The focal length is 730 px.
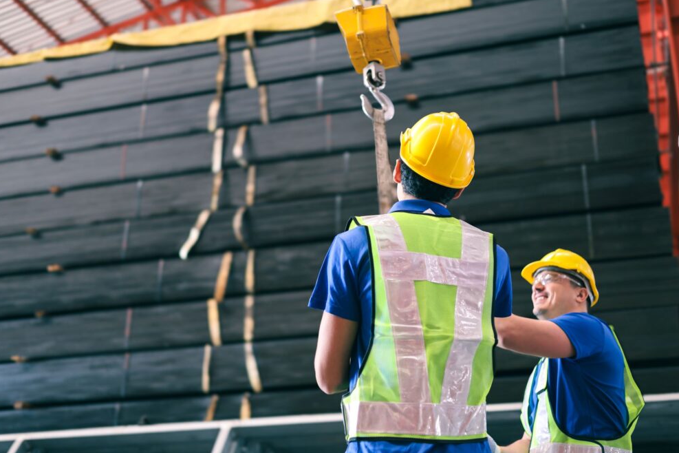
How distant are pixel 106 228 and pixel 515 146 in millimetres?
3621

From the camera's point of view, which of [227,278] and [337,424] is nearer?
[337,424]

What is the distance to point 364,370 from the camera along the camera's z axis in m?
1.71

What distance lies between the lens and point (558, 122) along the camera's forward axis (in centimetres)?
581

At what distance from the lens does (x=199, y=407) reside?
5.81 meters

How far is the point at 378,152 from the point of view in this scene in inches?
90.6

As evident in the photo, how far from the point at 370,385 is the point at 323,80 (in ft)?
16.7

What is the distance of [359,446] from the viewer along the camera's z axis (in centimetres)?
167

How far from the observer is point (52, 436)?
171 inches

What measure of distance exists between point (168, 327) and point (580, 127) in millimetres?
3680

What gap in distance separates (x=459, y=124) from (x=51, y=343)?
5.37 m

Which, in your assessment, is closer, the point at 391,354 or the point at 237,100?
the point at 391,354

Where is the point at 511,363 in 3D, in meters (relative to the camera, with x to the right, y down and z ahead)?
(1.23, 0.98, 5.27)

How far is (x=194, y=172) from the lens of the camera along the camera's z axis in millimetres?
6643

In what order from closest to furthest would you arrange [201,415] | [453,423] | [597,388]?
1. [453,423]
2. [597,388]
3. [201,415]

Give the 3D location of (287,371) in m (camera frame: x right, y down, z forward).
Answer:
(-0.41, 1.12, 5.69)

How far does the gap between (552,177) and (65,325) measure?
4.27 meters

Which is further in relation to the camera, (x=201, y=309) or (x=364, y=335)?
(x=201, y=309)

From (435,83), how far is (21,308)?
4.16m

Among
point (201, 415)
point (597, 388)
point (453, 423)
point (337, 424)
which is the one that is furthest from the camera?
point (201, 415)

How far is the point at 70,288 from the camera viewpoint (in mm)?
6497

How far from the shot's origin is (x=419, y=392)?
168 cm

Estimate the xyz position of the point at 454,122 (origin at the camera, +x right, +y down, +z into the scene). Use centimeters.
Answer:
(31, -28, 197)
